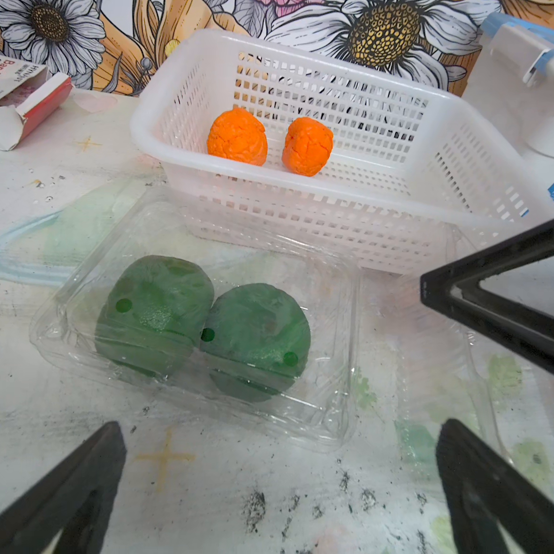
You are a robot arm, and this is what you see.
1. If the gripper and the orange at column 236, row 141 were listed in the camera's left-to-right order, would the orange at column 236, row 141 come last?
No.
2. Of the two sideways gaps around the white perforated basket at column 423, row 168, is the gap to the left border the larger one?
Yes.
